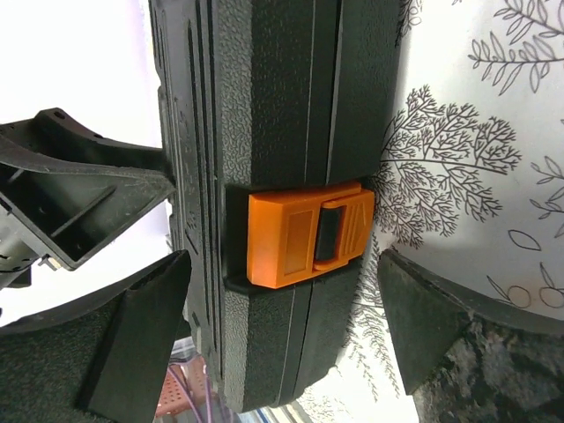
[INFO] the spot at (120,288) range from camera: 99 millimetres
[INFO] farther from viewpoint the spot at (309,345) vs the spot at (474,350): the spot at (309,345)
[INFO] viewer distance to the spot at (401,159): 135 millimetres
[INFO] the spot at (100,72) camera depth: 657 millimetres
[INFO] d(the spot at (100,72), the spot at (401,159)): 705 millimetres
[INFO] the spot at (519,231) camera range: 99 millimetres
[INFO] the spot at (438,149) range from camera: 119 millimetres
